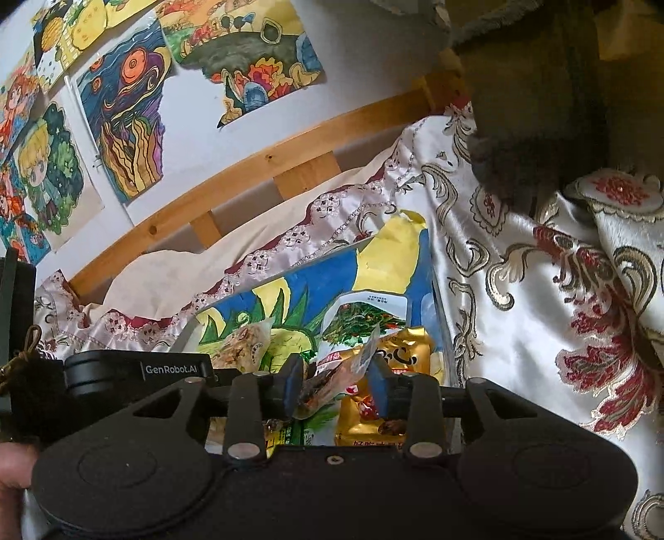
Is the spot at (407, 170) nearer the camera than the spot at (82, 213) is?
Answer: yes
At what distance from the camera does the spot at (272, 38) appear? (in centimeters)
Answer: That's 45.8 centimetres.
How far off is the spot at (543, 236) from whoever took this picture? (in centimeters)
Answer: The camera is 18.0 centimetres from the spot at (543, 236).
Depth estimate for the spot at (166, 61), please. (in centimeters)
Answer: I'd say 44.8 centimetres.
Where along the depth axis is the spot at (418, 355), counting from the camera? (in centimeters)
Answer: About 19.4 centimetres from the camera.
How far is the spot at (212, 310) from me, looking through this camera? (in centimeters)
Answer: 43.4 centimetres or so.
